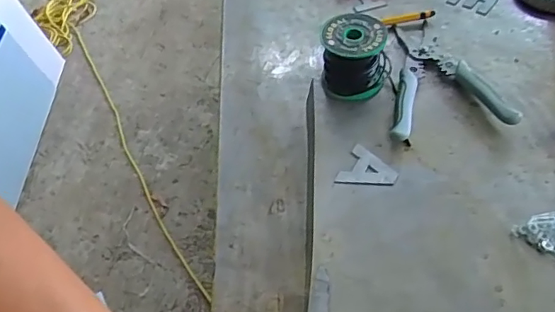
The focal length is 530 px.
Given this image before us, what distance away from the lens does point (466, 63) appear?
597 millimetres

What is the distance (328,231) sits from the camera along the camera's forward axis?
0.488 meters

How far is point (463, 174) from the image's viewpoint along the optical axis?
51.6 centimetres

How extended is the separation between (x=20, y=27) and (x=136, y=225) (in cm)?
74.2

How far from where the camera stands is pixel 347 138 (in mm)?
560

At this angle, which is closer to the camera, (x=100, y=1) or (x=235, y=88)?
(x=235, y=88)

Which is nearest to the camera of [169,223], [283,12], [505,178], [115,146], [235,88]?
[505,178]

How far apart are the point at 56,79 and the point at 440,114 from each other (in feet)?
4.893

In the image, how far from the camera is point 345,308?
445mm

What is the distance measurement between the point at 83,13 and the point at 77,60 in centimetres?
30.5

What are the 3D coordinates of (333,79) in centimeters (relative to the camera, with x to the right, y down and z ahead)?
(6.2, -8.4, 58.4)

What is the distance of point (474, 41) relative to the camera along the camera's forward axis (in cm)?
64.3

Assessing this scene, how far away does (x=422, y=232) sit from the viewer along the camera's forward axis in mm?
481

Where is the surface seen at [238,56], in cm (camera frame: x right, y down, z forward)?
(-4.8, -12.5, 66.4)

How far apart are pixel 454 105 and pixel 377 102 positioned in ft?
0.273

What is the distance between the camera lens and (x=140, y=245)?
1.397 metres

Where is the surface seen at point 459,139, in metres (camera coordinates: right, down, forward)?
(0.189, -0.018, 0.550)

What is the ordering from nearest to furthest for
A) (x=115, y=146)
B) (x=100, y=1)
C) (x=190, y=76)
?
(x=115, y=146)
(x=190, y=76)
(x=100, y=1)

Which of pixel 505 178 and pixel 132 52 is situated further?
pixel 132 52

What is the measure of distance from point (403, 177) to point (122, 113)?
4.404ft

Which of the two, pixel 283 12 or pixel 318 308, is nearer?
pixel 318 308

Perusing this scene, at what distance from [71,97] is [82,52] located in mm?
238

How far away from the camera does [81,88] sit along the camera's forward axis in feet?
5.804
